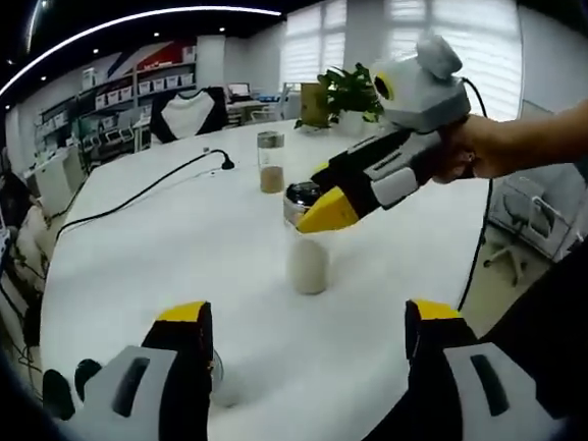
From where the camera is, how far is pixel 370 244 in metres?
0.319

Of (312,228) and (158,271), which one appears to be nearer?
(312,228)

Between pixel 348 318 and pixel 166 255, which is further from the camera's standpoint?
pixel 166 255

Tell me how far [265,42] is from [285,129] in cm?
426.0

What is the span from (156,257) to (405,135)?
0.368 m

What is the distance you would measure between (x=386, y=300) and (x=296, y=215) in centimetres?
15.6

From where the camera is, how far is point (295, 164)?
607 millimetres

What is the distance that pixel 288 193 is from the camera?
19.7 centimetres

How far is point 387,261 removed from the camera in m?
0.287

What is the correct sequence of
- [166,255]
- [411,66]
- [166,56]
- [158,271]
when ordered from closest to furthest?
[411,66] → [158,271] → [166,255] → [166,56]

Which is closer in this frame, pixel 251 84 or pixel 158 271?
pixel 158 271

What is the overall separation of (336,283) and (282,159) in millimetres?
281

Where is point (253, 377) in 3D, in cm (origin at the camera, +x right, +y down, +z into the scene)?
(-4.1, 14.8, 16.0)

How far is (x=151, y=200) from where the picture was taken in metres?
0.431

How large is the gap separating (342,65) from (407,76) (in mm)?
3174

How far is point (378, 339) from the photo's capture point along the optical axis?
0.190 m

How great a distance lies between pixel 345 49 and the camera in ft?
7.386

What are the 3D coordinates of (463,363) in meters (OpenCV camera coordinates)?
(0.059, 0.054, 0.046)

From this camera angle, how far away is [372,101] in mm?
813

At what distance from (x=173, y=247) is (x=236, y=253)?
4.36 inches

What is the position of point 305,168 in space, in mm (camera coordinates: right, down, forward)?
(30, -143, 579)

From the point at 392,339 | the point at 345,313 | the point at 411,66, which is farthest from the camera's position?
the point at 345,313

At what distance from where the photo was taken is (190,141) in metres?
0.904
